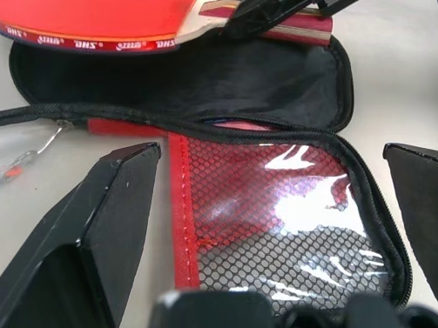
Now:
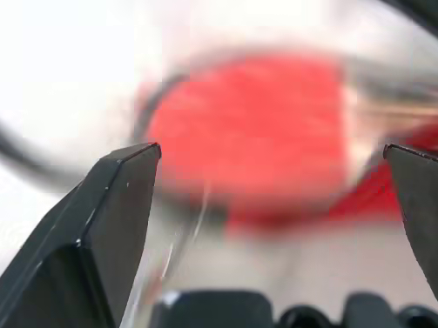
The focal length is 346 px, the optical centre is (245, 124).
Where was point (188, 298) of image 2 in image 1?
on the gripper
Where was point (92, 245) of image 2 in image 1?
on the gripper
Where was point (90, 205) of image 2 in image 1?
on the gripper
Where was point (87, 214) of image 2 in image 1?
on the gripper
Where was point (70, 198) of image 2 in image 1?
on the gripper
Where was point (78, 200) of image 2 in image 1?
on the gripper
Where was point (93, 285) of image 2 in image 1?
on the gripper
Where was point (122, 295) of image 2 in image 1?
on the gripper
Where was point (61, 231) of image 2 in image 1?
on the gripper
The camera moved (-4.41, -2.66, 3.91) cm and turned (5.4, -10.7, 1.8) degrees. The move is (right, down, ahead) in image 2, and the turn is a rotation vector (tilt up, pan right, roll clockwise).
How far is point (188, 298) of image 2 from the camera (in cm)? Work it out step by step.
Match in image 1: it moves with the camera, so can't triangulate
Estimated depth ≈ 5.6 cm
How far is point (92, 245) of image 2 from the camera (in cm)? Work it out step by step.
Match in image 1: it moves with the camera, so can't triangulate
Estimated depth ≈ 6.0 cm
